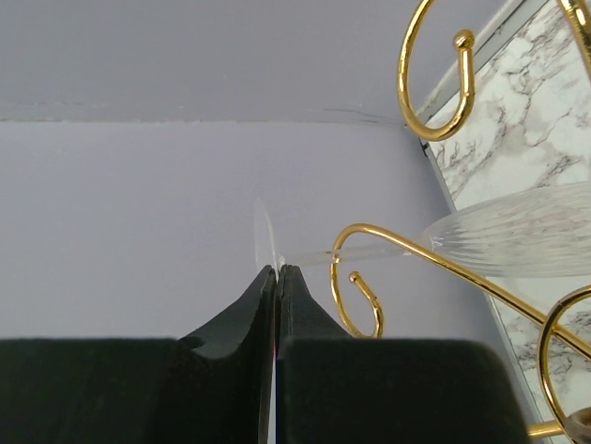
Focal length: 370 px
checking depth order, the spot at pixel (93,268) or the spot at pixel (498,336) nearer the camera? spot at pixel (93,268)
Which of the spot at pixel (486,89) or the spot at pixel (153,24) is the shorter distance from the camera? spot at pixel (153,24)
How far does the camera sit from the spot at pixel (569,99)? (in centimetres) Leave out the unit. 38.7
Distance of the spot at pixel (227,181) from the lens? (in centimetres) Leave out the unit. 48.5
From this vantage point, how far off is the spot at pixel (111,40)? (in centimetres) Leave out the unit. 37.5
